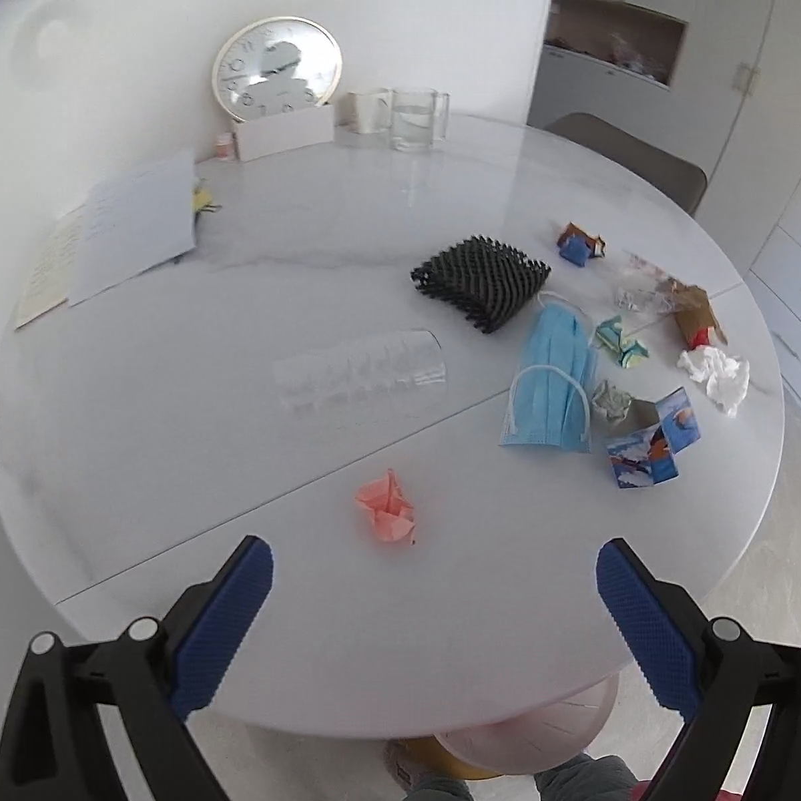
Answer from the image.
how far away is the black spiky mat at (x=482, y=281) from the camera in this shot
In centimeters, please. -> Approx. 37.8cm
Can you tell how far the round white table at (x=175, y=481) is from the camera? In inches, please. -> Approx. 10.7in
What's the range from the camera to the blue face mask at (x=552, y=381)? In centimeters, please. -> Approx. 31.2cm
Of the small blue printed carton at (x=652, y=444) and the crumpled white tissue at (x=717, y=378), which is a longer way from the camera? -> The crumpled white tissue
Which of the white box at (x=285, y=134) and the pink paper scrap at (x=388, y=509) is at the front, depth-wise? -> The pink paper scrap
